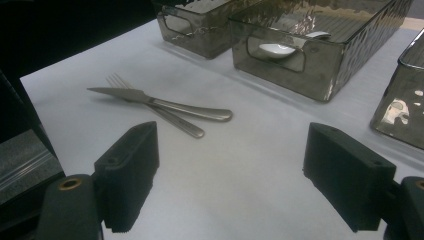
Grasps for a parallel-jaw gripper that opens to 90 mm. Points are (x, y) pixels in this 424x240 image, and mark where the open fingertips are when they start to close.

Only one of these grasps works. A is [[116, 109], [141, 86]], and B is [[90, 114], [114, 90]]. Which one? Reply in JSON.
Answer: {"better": "A", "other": "off_balance"}

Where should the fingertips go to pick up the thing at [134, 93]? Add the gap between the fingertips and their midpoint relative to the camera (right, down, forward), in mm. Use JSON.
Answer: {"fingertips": [[134, 109], [150, 91]], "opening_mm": 38, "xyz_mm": [-98, -28, 311]}

